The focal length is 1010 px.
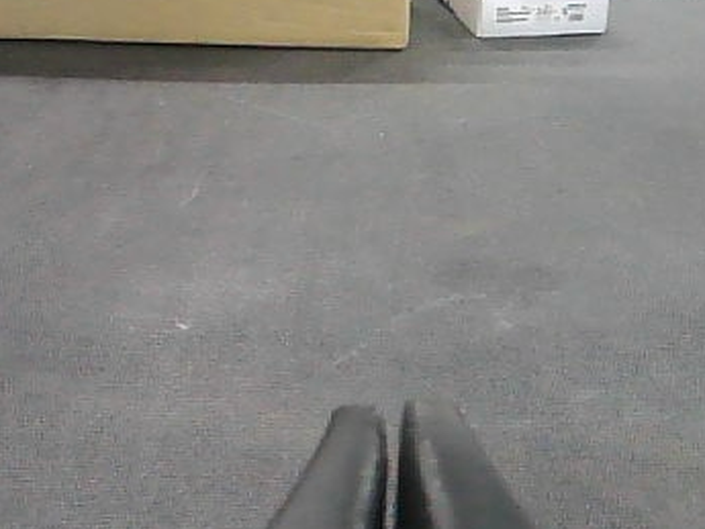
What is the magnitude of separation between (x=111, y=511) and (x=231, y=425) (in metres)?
0.064

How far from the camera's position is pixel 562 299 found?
522 mm

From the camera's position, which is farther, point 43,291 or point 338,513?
point 43,291

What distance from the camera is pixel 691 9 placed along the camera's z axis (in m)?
1.164

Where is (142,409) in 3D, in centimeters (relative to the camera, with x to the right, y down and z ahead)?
(-8.9, 6.1, 43.7)

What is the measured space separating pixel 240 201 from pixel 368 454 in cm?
54.6

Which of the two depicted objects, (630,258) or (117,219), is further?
(117,219)

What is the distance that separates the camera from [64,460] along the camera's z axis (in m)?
0.407

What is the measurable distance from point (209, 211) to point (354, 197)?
0.304 feet

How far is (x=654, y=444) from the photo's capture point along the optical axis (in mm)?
410

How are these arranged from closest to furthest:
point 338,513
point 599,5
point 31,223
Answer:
point 338,513 < point 31,223 < point 599,5

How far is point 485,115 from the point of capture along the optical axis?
803mm

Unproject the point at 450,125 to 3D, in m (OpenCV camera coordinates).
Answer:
(0.077, -0.109, 0.781)

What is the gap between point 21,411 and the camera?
1.437 ft

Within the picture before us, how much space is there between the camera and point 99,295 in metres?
0.532

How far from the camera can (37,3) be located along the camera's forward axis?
0.984m

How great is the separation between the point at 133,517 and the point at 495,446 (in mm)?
142

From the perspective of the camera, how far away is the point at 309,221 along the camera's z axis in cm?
61.7

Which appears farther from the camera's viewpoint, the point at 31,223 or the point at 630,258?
the point at 31,223

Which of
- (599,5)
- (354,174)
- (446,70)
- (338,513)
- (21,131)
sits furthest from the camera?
(599,5)

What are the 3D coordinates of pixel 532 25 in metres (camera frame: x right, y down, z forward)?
(0.187, -0.248, 1.032)

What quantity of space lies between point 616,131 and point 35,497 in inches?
20.85

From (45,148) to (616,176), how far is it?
0.403 meters
